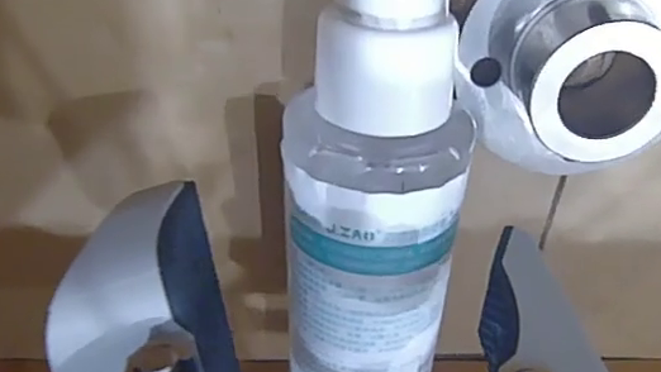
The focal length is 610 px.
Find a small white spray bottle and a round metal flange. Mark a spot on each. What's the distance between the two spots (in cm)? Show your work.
Small white spray bottle: at (380, 137), depth ≈ 11.3 cm
Round metal flange: at (588, 48), depth ≈ 11.2 cm
Difference across the image ≈ 4.2 cm
Depth difference = 11.3 - 11.2 = 0.1 cm
Straight-line distance = sqrt(difference across the image^2 + depth difference^2) = sqrt(4.2^2 + 0.1^2) = 4.2 cm
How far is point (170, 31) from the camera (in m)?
0.13
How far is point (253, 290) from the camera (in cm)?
17.4
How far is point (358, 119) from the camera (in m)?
0.11
